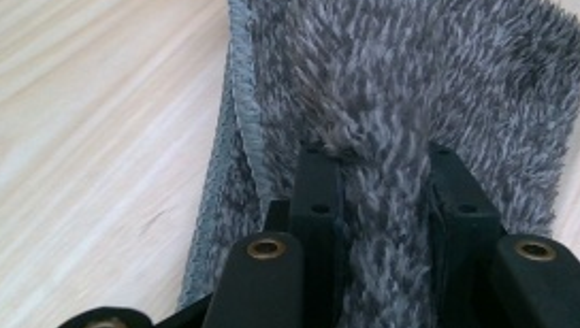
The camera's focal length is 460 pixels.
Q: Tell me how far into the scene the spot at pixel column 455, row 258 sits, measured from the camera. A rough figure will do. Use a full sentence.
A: Measured from the camera, the spot at pixel column 455, row 258 is 8 centimeters away.
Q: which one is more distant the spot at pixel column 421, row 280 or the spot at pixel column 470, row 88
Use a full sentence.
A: Given the spot at pixel column 421, row 280 and the spot at pixel column 470, row 88, the farther one from the lens is the spot at pixel column 470, row 88.
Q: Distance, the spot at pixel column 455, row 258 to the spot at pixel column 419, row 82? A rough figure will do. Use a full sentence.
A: The actual distance between the spot at pixel column 455, row 258 and the spot at pixel column 419, row 82 is close to 5 centimeters.
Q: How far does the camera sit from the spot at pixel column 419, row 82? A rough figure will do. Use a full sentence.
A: From the look of it, the spot at pixel column 419, row 82 is 11 centimeters from the camera.
